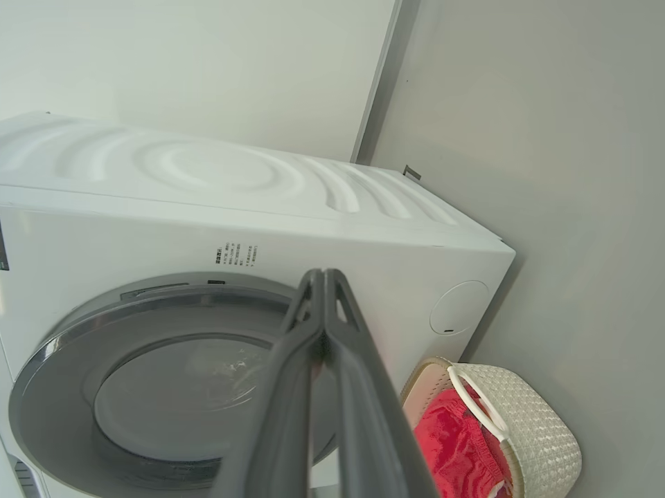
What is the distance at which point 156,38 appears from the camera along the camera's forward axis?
2.581 ft

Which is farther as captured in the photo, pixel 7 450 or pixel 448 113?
pixel 448 113

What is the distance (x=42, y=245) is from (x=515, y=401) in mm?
606

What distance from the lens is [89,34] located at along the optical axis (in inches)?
29.34

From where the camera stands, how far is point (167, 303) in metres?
0.37

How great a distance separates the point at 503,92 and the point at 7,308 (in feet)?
2.76

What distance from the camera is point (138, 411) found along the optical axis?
18.91 inches

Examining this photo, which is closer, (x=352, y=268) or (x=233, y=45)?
(x=352, y=268)

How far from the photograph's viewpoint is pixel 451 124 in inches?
31.28

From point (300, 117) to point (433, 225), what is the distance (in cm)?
57.6

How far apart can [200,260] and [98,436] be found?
13.83 inches

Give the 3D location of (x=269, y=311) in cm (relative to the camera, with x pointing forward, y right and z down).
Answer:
(40.0, -7.6, 7.5)

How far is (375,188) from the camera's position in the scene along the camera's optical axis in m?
0.67

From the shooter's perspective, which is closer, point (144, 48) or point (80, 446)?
point (80, 446)

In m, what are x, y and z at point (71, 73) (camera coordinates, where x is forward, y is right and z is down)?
(0.763, -0.604, -0.409)

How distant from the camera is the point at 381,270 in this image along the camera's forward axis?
1.490 feet

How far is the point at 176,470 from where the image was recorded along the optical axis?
1.772ft

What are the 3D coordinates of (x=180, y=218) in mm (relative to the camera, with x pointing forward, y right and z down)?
(374, -171, -34)

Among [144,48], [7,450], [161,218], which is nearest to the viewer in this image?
[161,218]

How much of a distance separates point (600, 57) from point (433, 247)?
1.156ft

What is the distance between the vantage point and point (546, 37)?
1.928ft

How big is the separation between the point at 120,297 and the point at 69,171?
196 mm

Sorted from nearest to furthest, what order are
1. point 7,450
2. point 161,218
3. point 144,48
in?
point 161,218 < point 7,450 < point 144,48
